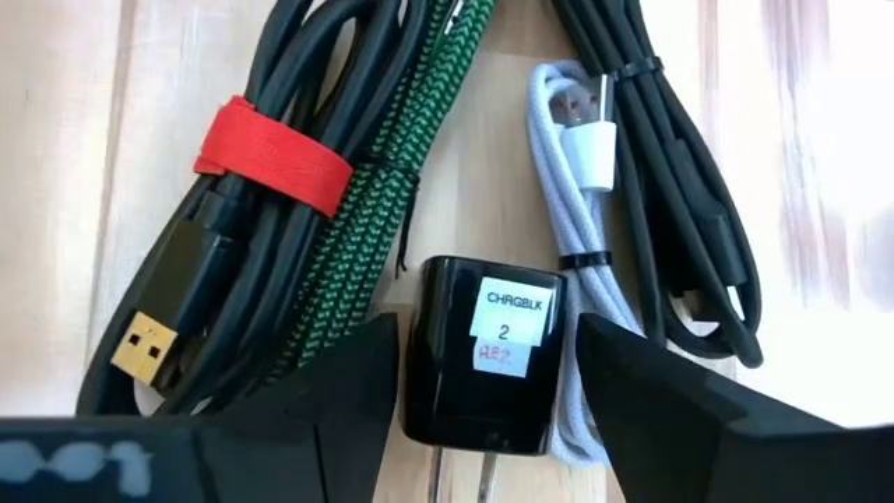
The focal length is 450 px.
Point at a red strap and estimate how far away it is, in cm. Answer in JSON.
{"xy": [273, 154], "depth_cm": 9.5}
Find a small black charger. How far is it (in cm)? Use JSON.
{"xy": [481, 355], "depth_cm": 9.1}
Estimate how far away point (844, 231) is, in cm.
14.8
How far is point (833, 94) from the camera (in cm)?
15.2
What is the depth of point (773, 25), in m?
0.15
